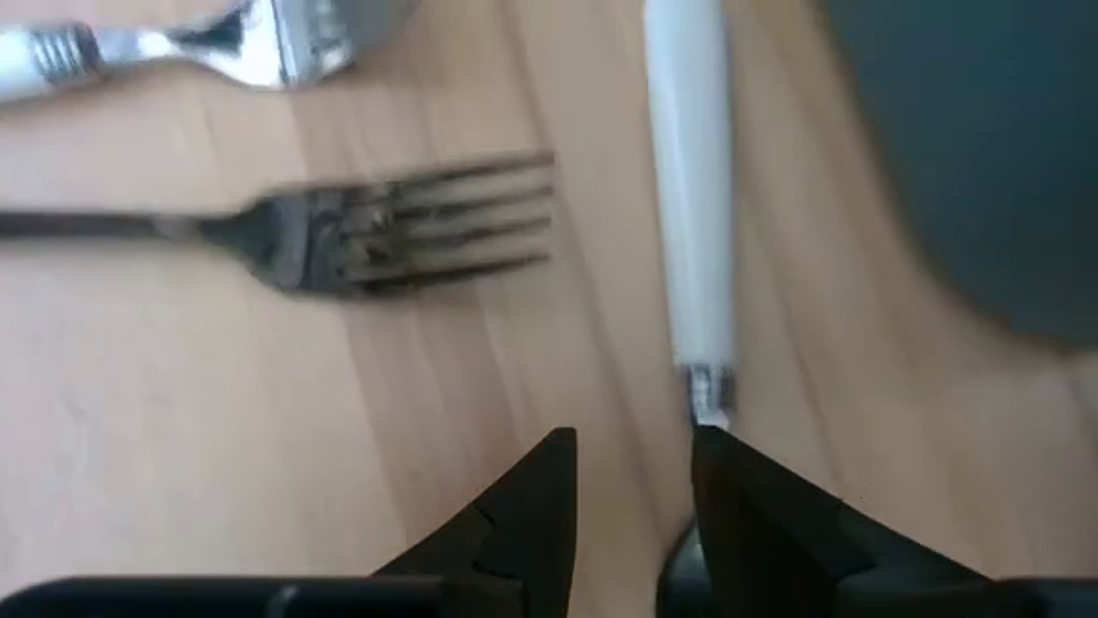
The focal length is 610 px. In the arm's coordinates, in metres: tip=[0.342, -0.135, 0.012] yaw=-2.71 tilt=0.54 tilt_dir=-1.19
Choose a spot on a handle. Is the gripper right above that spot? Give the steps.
Handle: pixel (698, 133)
Spot straight below the gripper: (631, 448)
Offset right in the image ≈ 0.013 m
Offset up in the image ≈ 0.064 m
Image right, in the arm's axes = (cos(yaw), sin(yaw)) = (cos(-2.71), sin(-2.71)) = (-0.908, -0.418)
Image up, in the arm's axes = (-sin(yaw), cos(yaw)) = (0.418, -0.908)
Move = offset right × image right + offset up × image up = 0.013 × (-0.908, -0.418) + 0.064 × (0.418, -0.908) = (0.015, -0.064) m
Goal = tip + move = (0.342, -0.135) + (0.015, -0.064) = (0.357, -0.199) m
Distance to move = √(0.015² + (-0.064)²) = 0.066 m
Lined up (within 0.02 m)? 0.066 ≥ 0.02, so no
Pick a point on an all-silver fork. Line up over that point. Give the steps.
All-silver fork: pixel (429, 227)
Spot straight below the gripper: (631, 448)
Offset right in the image ≈ -0.043 m
Offset up in the image ≈ 0.046 m
Image right, in the arm's axes = (cos(yaw), sin(yaw)) = (cos(-2.71), sin(-2.71)) = (-0.908, -0.418)
Image up, in the arm's axes = (-sin(yaw), cos(yaw)) = (0.418, -0.908)
Move = offset right × image right + offset up × image up = -0.043 × (-0.908, -0.418) + 0.046 × (0.418, -0.908) = (0.058, -0.024) m
Goal = tip + move = (0.342, -0.135) + (0.058, -0.024) = (0.400, -0.159) m
Distance to move = √(0.058² + (-0.024)²) = 0.063 m
Lined up to begin with (within 0.02 m)? 0.063 ≥ 0.02, so no
